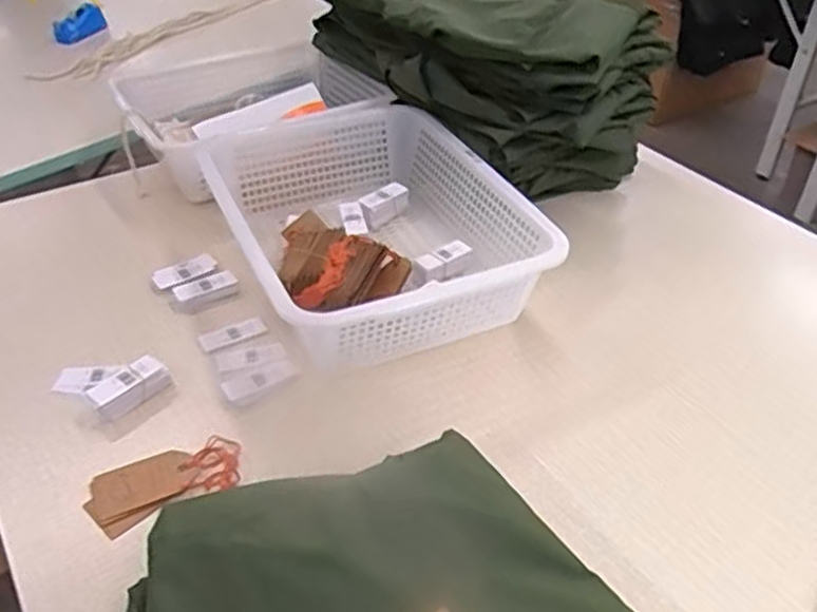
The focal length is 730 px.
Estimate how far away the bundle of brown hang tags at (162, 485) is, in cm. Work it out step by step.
Opposite edges: (87, 515), (241, 446)
Real size ≈ 17.4 cm
Size in pixels = √((241 − 87)² + (515 − 446)²) = 169 px
Depth = focal length × real size / size in pixels = 730 × 17.4 / 169 = 75.2 cm
